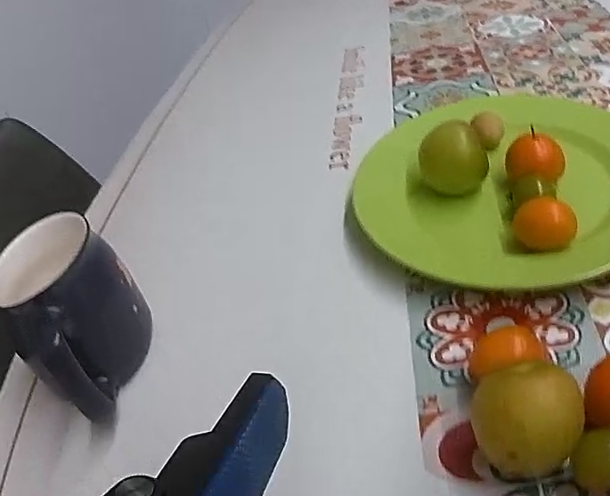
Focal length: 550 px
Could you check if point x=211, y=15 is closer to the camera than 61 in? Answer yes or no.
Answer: No.
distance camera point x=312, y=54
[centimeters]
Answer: 66.1 cm.
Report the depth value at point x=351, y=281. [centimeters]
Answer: 33.8 cm.
